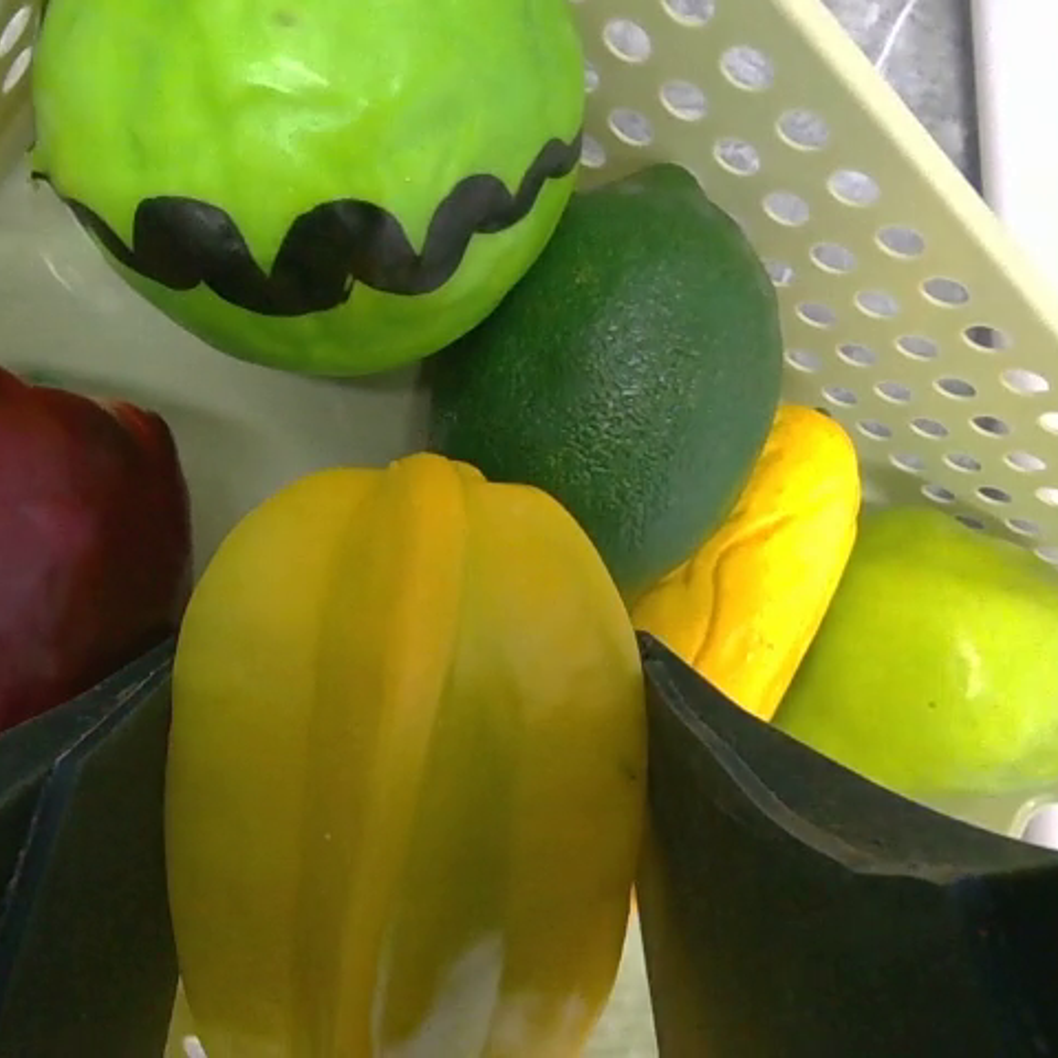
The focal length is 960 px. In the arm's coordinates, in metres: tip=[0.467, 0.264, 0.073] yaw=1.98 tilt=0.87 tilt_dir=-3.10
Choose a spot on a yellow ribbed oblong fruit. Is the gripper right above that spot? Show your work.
Yellow ribbed oblong fruit: at (408, 750)
Where the gripper would land: (419, 644)
Error right in the picture ~ -0.020 m
Error up in the picture ~ 0.000 m
Picture right, in the arm's axes = (cos(yaw), sin(yaw)) = (cos(1.98), sin(1.98)) = (-0.398, 0.917)
Picture up, in the arm's axes = (-sin(yaw), cos(yaw)) = (-0.917, -0.398)
Move = error right * picture right + error up * picture up = -0.020 * (-0.398, 0.917) + 0.000 * (-0.917, -0.398) = (0.008, -0.018) m
Target = tip + move = (0.467, 0.264) + (0.008, -0.018) = (0.475, 0.246) m
Length of the move = sqrt(0.008**2 + (-0.018)**2) = 0.01970 m
Lined up (within 0.02 m)? 0.01970 < 0.02, so yes
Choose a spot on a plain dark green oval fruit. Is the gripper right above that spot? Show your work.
Plain dark green oval fruit: at (629, 364)
Where the gripper would land: (419, 644)
Error right in the picture ~ 0.038 m
Error up in the picture ~ 0.045 m
Picture right, in the arm's axes = (cos(yaw), sin(yaw)) = (cos(1.98), sin(1.98)) = (-0.398, 0.917)
Picture up, in the arm's axes = (-sin(yaw), cos(yaw)) = (-0.917, -0.398)
Move = error right * picture right + error up * picture up = 0.038 * (-0.398, 0.917) + 0.045 * (-0.917, -0.398) = (-0.056, 0.017) m
Target = tip + move = (0.467, 0.264) + (-0.056, 0.017) = (0.411, 0.281) m
Length of the move = sqrt((-0.056)**2 + 0.017**2) = 0.059 m
Lined up (within 0.02 m)? 0.059 >= 0.02, so no
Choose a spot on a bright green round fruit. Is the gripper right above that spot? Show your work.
Bright green round fruit: at (951, 662)
Where the gripper would land: (419, 644)
Error right in the picture ~ 0.130 m
Error up in the picture ~ -0.016 m
Picture right, in the arm's axes = (cos(yaw), sin(yaw)) = (cos(1.98), sin(1.98)) = (-0.398, 0.917)
Picture up, in the arm's axes = (-sin(yaw), cos(yaw)) = (-0.917, -0.398)
Move = error right * picture right + error up * picture up = 0.130 * (-0.398, 0.917) + (-0.016) * (-0.917, -0.398) = (-0.037, 0.126) m
Target = tip + move = (0.467, 0.264) + (-0.037, 0.126) = (0.430, 0.390) m
Length of the move = sqrt((-0.037)**2 + 0.126**2) = 0.131 m
Lined up (within 0.02 m)? 0.131 >= 0.02, so no
